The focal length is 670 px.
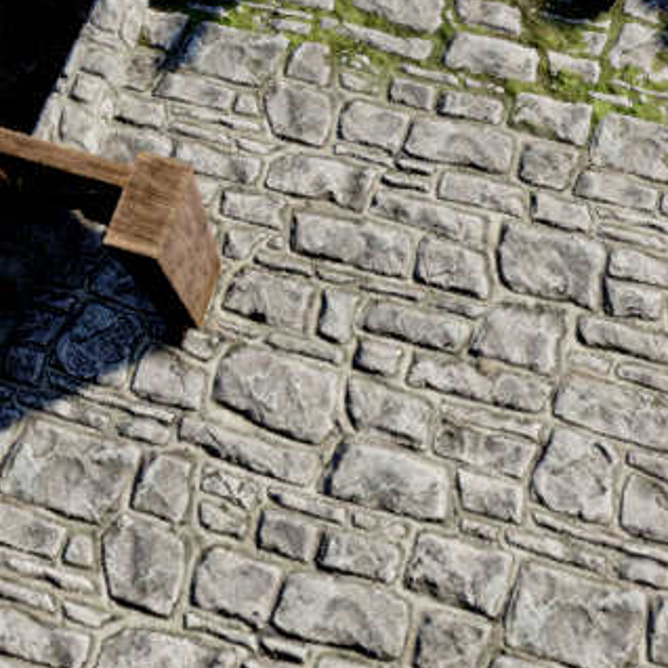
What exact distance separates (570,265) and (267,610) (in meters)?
3.30

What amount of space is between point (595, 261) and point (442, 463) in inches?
77.3

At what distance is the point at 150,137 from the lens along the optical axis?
5.23 meters

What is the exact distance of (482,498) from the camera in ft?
16.1

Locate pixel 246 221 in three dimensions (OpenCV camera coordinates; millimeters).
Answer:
(-691, -897, 5162)

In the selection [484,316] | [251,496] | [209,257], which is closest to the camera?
[209,257]

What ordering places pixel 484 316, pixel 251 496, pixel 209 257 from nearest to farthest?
1. pixel 209 257
2. pixel 251 496
3. pixel 484 316

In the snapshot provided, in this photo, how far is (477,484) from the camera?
4.94 meters

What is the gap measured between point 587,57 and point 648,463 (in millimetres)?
3308

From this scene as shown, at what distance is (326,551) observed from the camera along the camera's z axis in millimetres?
4772

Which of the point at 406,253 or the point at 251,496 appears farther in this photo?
the point at 406,253

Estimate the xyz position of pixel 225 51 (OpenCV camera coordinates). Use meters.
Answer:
(-0.93, -2.43, 5.43)

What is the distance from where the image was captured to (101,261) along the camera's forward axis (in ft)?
16.4

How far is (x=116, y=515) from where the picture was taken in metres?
4.70

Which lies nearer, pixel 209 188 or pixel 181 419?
pixel 181 419

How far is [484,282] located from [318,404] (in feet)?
5.15

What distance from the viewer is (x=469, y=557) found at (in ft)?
15.9

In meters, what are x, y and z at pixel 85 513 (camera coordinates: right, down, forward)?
(-1.71, 1.20, 4.68)

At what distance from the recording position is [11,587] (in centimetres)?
457

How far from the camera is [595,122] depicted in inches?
218

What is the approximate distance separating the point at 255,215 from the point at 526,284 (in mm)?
2147

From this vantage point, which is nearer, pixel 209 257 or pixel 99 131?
pixel 209 257

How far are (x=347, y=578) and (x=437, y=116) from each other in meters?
3.57
